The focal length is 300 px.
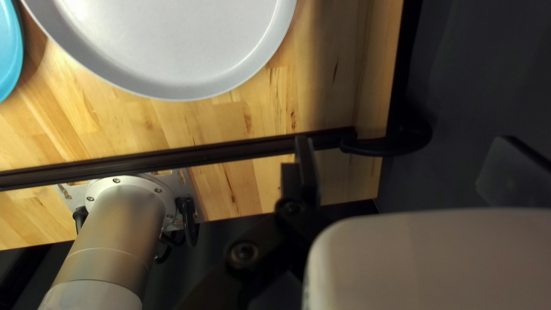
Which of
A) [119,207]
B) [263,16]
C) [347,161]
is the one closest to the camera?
[263,16]

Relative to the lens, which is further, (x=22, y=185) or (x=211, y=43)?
(x=22, y=185)

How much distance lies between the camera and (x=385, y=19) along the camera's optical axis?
0.331 m

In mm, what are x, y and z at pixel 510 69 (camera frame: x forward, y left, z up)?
(308, -241, 86)

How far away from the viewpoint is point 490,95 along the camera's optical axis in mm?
336

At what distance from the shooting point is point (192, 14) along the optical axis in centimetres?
31.0

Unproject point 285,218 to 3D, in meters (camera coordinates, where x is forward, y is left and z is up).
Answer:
(0.098, -0.004, -0.021)

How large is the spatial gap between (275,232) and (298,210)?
0.011m

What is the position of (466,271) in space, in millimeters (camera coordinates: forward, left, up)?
(64, -41, -25)

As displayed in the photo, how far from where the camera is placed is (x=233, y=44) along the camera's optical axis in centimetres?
33.4

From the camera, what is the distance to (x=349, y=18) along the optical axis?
327mm

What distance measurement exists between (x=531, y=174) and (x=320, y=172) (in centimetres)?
34.3

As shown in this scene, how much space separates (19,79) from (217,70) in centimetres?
21.9

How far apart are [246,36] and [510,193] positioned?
0.279 meters

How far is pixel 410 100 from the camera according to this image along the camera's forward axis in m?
0.484

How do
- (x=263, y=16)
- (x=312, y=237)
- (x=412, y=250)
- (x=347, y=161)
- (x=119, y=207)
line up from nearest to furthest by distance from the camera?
(x=412, y=250) → (x=312, y=237) → (x=263, y=16) → (x=119, y=207) → (x=347, y=161)

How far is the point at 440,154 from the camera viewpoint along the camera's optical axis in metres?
0.433

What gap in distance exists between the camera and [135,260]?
349mm

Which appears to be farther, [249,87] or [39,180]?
[39,180]

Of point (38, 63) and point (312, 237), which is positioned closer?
point (312, 237)

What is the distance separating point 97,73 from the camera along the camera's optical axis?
0.318 meters

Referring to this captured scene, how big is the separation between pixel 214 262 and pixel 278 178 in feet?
0.967

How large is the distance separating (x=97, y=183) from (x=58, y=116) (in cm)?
10.7
